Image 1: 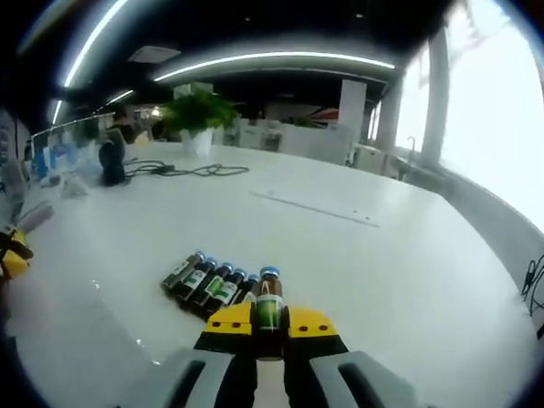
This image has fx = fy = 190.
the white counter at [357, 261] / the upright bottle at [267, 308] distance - 21.0 cm
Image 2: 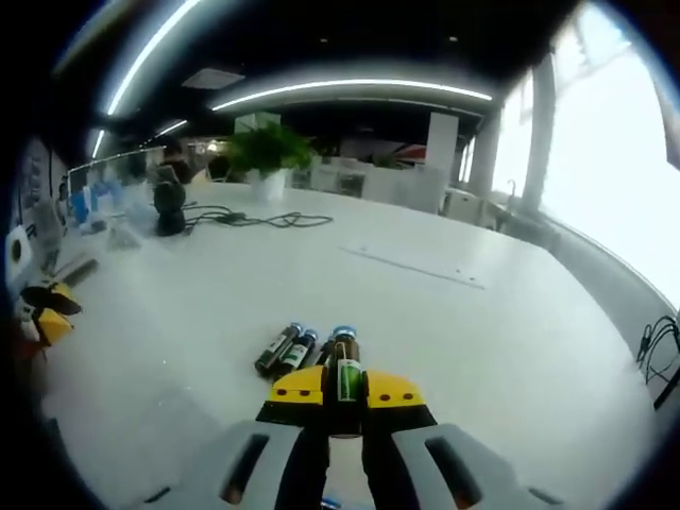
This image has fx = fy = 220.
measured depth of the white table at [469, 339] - 25.2 cm
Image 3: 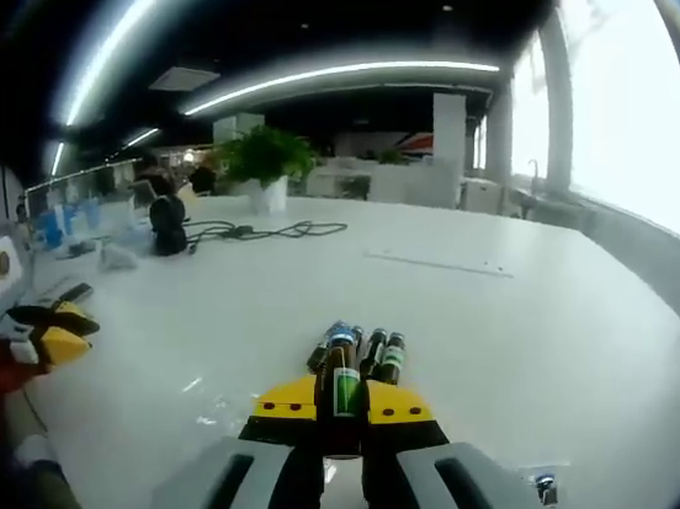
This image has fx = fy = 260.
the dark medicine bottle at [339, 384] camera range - 10.1 cm
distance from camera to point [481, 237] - 63.2 cm
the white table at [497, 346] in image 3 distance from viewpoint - 24.5 cm
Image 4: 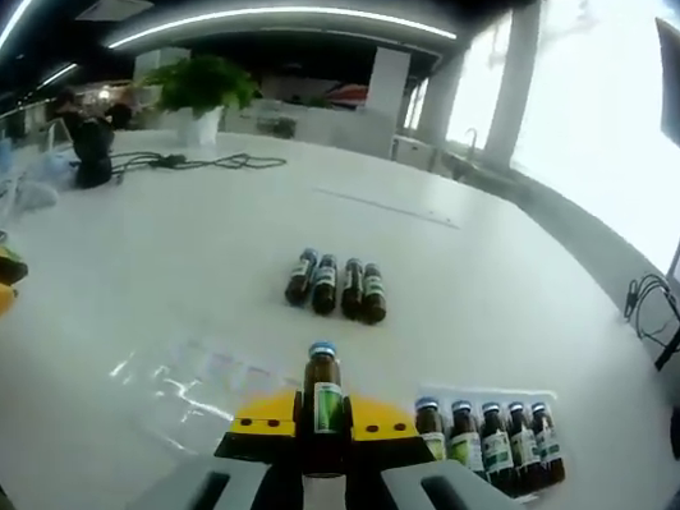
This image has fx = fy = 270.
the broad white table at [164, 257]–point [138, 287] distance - 5.3 cm
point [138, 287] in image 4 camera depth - 19.0 cm
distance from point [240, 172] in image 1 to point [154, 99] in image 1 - 611.8 cm
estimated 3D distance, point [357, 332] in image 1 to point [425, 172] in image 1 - 159.6 cm
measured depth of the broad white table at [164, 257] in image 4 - 23.6 cm
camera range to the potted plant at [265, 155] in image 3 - 78.3 cm
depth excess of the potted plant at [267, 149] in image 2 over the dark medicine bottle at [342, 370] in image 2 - 57.6 cm
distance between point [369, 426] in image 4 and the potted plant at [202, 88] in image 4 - 85.3 cm
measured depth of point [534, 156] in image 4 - 143.6 cm
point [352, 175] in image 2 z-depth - 378.2 cm
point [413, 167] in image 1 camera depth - 123.5 cm
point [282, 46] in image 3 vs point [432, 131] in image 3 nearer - point [282, 46] in image 3
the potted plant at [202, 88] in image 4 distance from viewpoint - 59.7 cm
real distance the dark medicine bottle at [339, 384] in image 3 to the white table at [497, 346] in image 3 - 23.6 cm
